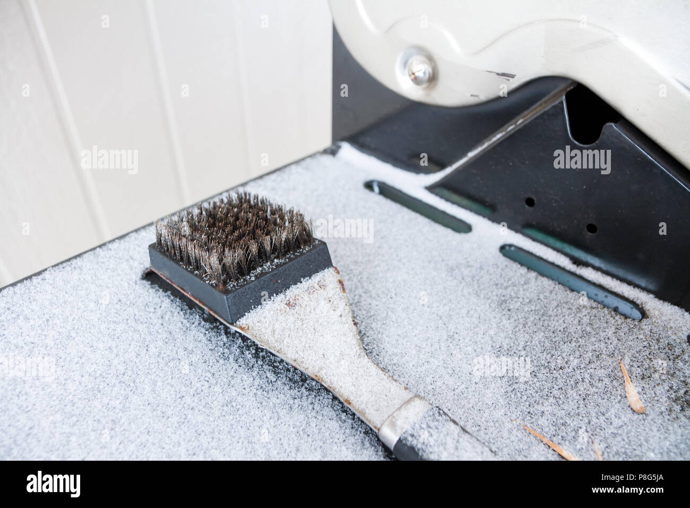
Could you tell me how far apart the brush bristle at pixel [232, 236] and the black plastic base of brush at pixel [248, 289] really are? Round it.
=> It's about 3 cm.
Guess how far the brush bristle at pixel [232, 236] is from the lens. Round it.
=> Close to 30 cm.
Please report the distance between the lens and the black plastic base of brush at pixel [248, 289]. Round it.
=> 29 cm from the camera.
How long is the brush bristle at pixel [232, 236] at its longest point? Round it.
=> I make the brush bristle at pixel [232, 236] about 7 cm.
